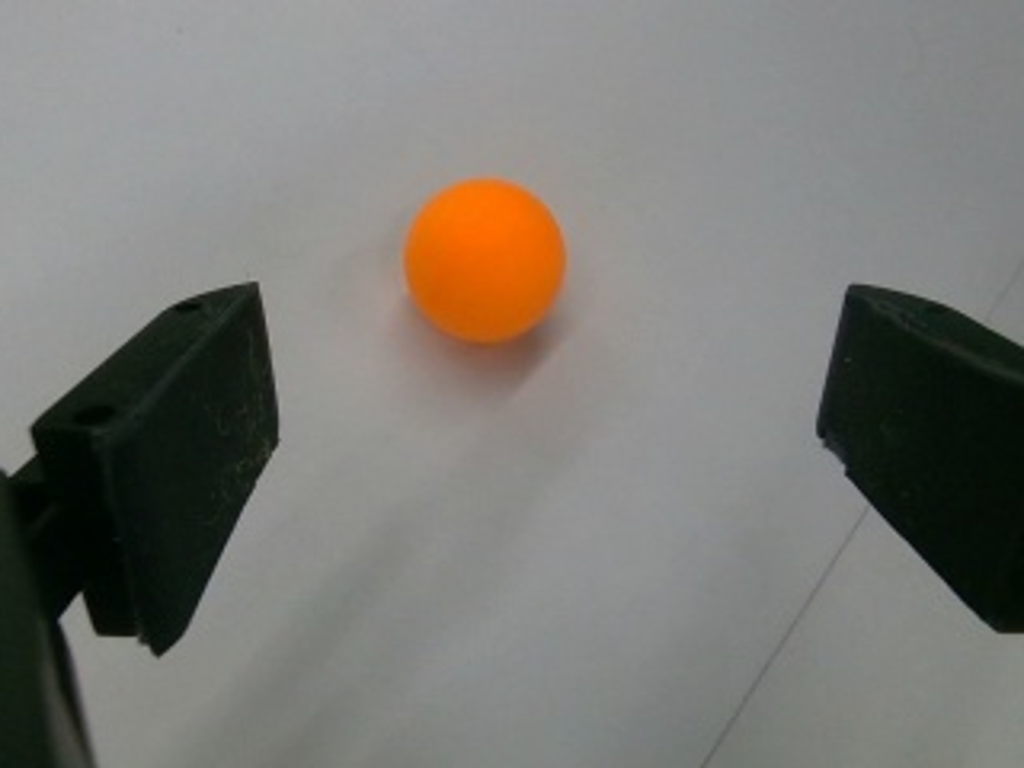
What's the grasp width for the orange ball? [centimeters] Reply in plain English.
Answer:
The orange ball: about 3.8cm.
